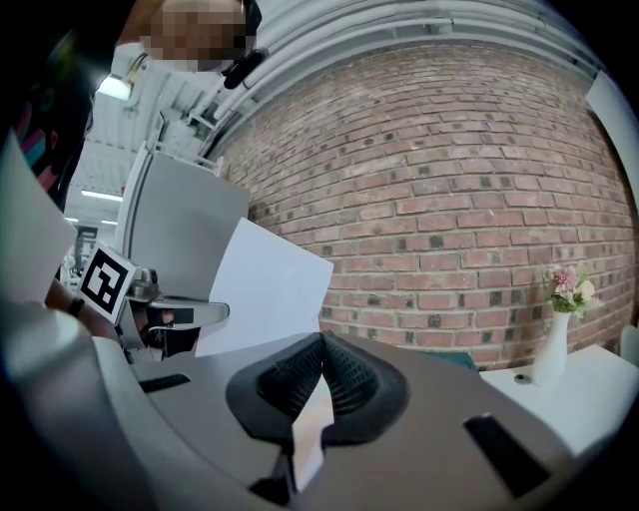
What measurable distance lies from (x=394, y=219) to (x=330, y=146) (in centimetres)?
45.6

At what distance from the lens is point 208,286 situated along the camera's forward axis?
56.0cm

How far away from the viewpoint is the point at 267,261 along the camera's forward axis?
9.65 inches

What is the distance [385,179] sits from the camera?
48.1 centimetres

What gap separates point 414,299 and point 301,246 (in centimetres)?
47.8

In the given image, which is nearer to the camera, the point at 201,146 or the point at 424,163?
the point at 424,163

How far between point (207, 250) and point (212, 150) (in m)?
2.052

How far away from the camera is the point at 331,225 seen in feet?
1.891

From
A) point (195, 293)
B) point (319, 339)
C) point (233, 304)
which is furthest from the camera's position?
point (195, 293)

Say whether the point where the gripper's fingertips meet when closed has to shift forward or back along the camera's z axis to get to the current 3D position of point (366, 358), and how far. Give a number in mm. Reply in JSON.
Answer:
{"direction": "back", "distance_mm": 38}

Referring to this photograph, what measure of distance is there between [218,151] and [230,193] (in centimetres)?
148.6

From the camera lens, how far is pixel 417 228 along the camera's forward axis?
427 mm

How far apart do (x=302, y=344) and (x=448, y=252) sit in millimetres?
498

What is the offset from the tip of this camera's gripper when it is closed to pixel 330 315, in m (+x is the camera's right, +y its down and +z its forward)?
(0.043, 0.173, 0.449)

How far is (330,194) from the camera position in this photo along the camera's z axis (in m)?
0.587

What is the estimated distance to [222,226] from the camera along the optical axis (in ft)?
2.057

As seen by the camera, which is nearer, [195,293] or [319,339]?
[319,339]

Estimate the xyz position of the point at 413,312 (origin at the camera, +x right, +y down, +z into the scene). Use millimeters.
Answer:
(290, 176, 416)

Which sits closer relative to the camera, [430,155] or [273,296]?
[273,296]

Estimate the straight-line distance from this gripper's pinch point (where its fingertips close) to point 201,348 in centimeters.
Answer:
19.7

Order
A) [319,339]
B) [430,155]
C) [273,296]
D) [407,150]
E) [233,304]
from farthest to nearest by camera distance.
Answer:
[407,150] > [430,155] > [273,296] > [233,304] > [319,339]

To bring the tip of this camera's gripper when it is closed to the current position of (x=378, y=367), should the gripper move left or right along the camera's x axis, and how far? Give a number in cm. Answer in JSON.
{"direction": "right", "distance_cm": 3.4}

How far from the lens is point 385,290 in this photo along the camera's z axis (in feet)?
1.530

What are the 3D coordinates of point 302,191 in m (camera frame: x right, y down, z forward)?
(-0.091, -0.306, 0.664)

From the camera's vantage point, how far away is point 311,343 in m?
0.090

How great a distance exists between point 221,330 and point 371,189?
1.911ft

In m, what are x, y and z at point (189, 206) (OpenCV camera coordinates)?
(-0.545, -0.210, 0.487)
